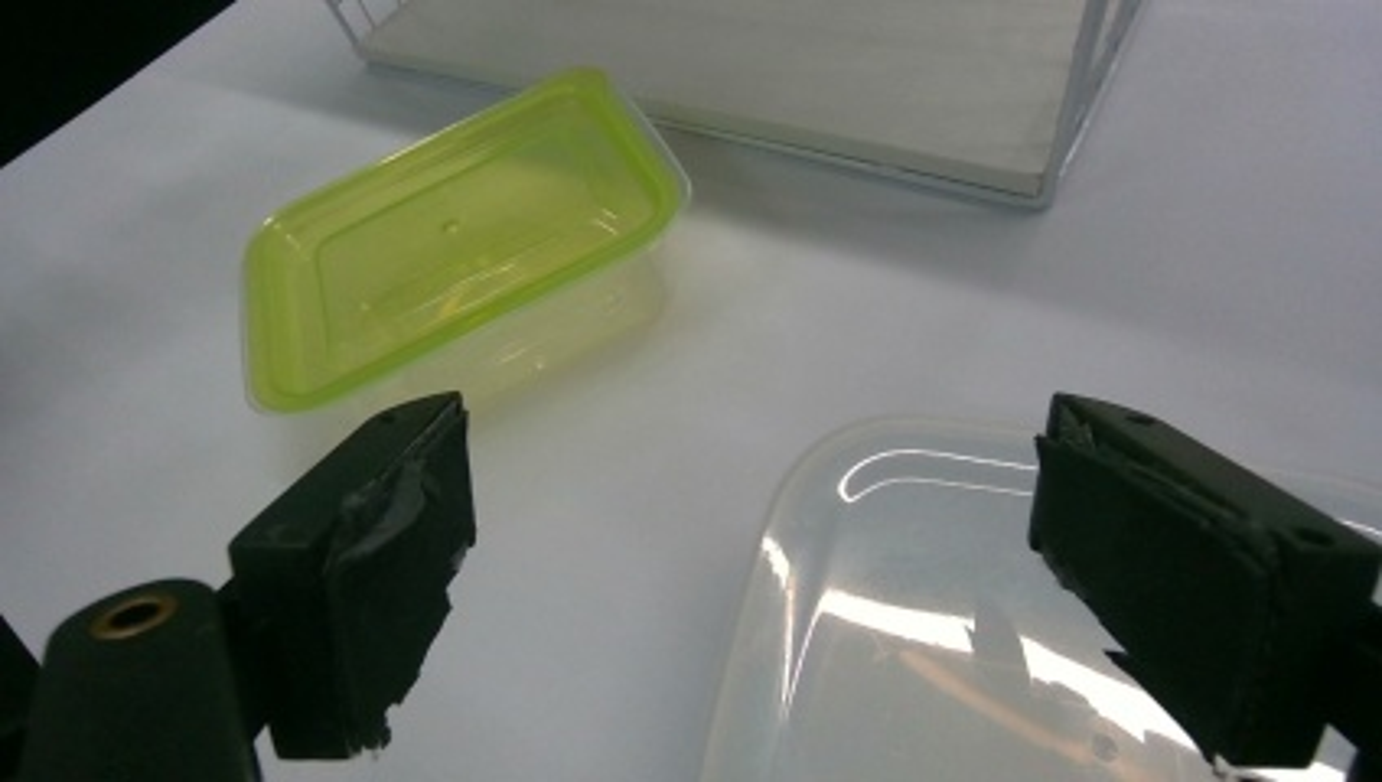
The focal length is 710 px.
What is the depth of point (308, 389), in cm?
22.3
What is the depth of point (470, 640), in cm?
21.5
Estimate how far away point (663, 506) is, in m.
0.227
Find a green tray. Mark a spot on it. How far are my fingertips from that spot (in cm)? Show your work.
Where the fingertips would meet: pixel (745, 431), depth ≈ 11.2 cm
Green tray: pixel (457, 239), depth ≈ 29.7 cm
Forward = object depth - fingertip depth = 29.7 - 11.2 = 18.5 cm
Right of the fingertips ≈ -10.6 cm
Down from the fingertips ≈ -7.0 cm
Total distance = √(forward² + right² + down²) = √(18.5² + (-10.6)² + (-7.0)²) = 22.4 cm
